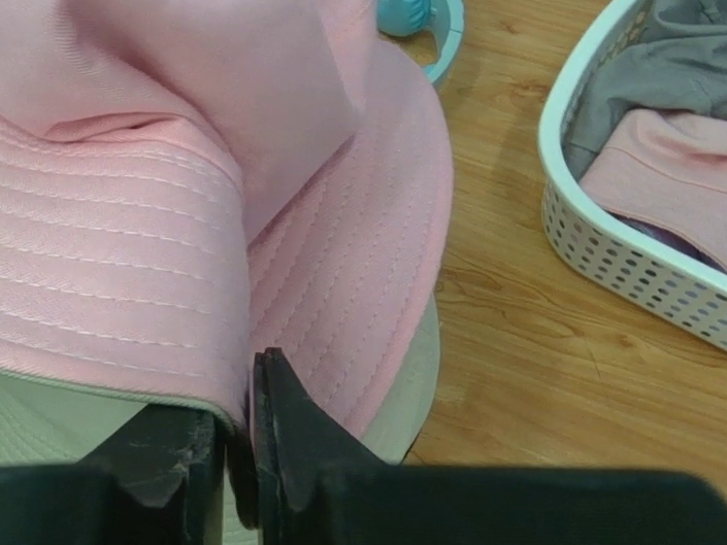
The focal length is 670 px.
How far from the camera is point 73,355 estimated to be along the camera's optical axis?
10.5cm

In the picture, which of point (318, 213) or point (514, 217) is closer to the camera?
point (318, 213)

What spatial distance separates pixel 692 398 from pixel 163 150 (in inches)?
15.38

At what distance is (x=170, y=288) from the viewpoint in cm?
11.8

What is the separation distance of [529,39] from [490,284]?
232 mm

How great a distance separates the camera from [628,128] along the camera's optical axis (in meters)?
0.443

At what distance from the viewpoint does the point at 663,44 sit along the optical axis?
458 mm

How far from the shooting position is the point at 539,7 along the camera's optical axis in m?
0.592

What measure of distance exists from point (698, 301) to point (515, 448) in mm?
129

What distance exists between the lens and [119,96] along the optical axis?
0.457 feet

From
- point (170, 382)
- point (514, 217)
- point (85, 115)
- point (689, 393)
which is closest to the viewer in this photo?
point (170, 382)

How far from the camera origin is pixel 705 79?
448mm

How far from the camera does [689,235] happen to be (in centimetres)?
41.6

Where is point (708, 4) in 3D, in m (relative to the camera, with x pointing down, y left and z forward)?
(-0.168, -0.212, 0.460)

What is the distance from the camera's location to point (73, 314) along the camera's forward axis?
4.33 inches

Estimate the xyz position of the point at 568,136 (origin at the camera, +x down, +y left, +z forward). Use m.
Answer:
(-0.084, -0.124, 0.440)

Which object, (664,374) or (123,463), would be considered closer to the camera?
(123,463)

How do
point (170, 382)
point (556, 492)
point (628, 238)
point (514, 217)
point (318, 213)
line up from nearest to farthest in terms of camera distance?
point (556, 492) < point (170, 382) < point (318, 213) < point (628, 238) < point (514, 217)

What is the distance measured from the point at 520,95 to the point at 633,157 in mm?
132

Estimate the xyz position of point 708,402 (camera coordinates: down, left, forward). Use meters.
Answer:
(0.078, -0.202, 0.433)

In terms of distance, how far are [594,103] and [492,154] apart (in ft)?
0.282

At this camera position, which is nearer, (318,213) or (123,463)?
(123,463)

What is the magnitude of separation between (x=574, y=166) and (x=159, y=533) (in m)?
0.425
